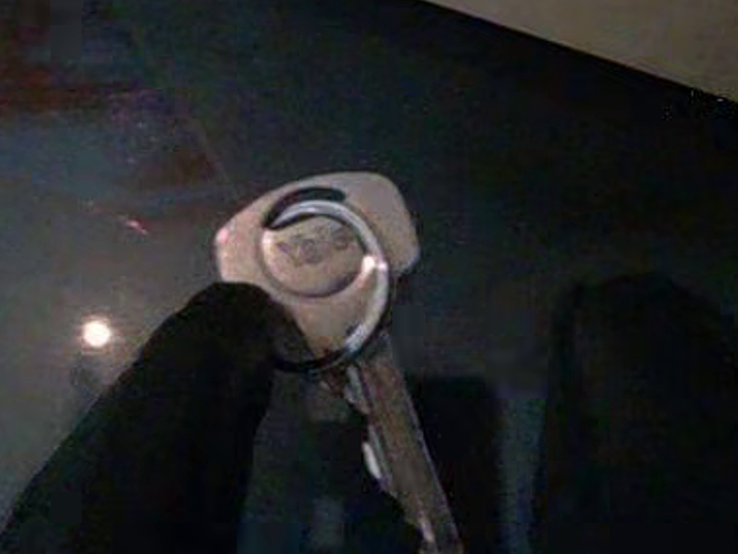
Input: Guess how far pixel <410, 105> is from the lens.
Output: 4.8in or so.
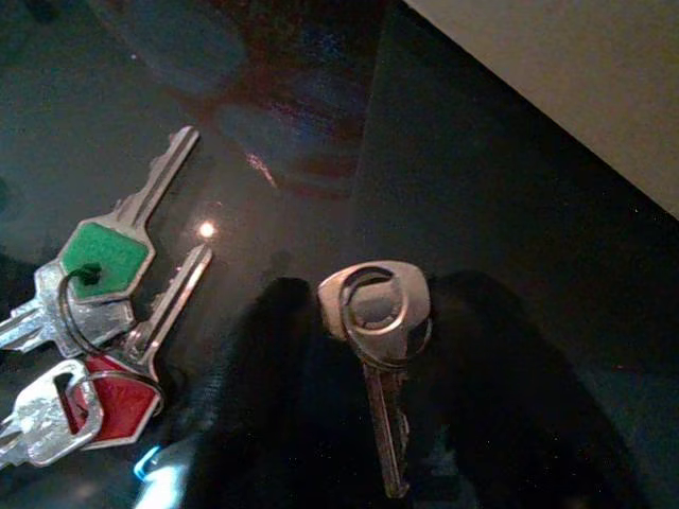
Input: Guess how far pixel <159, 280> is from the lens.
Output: 4.6in or so.
